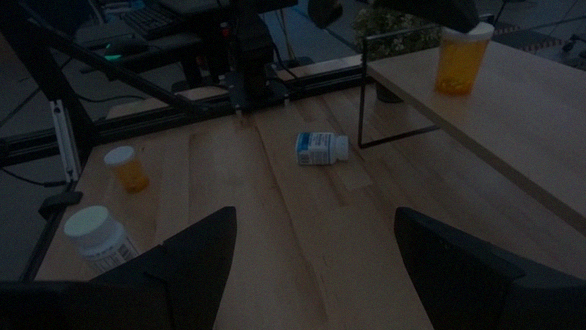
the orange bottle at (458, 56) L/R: Right.
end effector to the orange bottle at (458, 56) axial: 22.3 centimetres.
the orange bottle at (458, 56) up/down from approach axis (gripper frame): 5.6 centimetres up.
